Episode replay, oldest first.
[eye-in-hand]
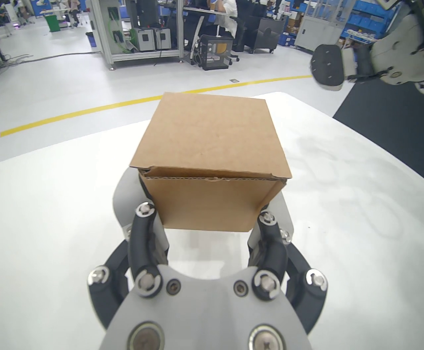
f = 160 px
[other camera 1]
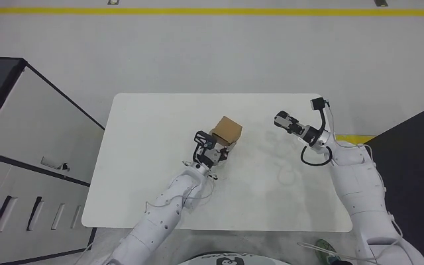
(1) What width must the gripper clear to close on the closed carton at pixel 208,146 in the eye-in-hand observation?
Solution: About 8.1 centimetres across.
